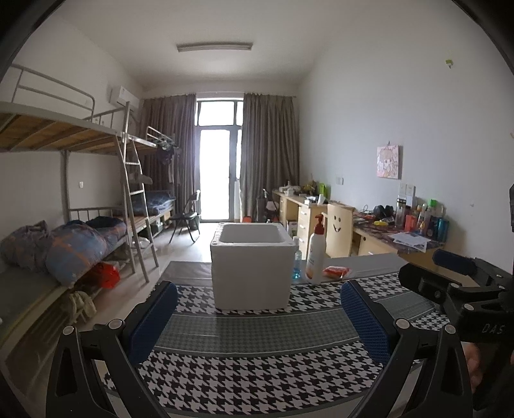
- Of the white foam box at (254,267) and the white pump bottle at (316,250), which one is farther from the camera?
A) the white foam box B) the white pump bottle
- B) the white pump bottle
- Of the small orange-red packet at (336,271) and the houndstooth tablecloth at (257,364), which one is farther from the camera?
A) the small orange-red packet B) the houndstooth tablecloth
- A) the small orange-red packet
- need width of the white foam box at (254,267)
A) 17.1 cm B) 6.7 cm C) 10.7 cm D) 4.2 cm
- A) 17.1 cm
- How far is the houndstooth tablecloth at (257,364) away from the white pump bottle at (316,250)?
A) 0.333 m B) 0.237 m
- A) 0.333 m
